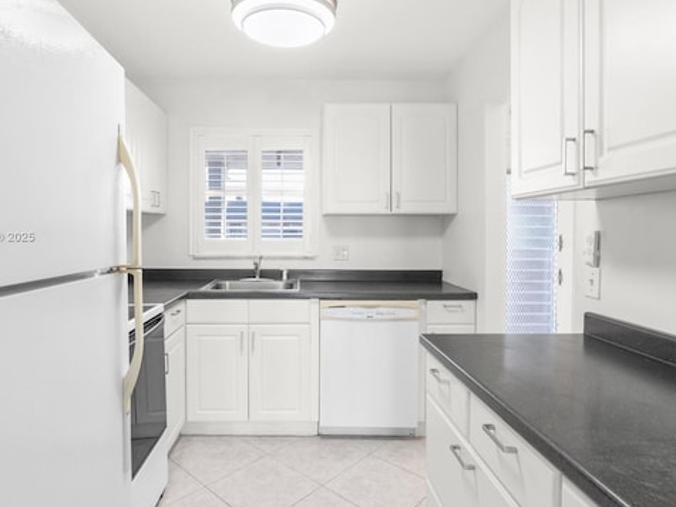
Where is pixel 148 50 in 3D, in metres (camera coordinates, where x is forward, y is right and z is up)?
(2.49, -1.21, 1.30)

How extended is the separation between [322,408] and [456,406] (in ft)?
4.91

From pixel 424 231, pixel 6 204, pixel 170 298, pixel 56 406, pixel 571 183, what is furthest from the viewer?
pixel 424 231

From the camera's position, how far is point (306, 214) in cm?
308

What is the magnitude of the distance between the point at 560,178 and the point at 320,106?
2.20 metres

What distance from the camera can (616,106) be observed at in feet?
3.31

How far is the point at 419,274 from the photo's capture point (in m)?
3.16

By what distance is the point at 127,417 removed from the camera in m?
1.15

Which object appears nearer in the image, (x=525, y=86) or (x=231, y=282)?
(x=525, y=86)

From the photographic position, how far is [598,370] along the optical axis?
3.79 feet

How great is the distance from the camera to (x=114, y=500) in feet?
3.52

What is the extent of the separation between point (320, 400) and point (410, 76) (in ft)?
7.68

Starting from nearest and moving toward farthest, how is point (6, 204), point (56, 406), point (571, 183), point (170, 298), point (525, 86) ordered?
point (6, 204) → point (56, 406) → point (571, 183) → point (525, 86) → point (170, 298)

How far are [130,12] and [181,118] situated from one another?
39.5 inches

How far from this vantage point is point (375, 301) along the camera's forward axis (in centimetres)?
250

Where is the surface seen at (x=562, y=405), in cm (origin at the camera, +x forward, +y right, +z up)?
(93, 47, -32)

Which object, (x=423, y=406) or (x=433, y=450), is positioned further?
(x=423, y=406)

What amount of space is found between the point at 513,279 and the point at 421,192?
0.80m

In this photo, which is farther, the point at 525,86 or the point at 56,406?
the point at 525,86

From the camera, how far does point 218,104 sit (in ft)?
9.87

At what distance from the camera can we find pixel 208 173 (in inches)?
119

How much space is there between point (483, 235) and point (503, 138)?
571 millimetres

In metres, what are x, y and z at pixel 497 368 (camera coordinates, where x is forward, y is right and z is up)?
(1.15, 0.42, -0.30)
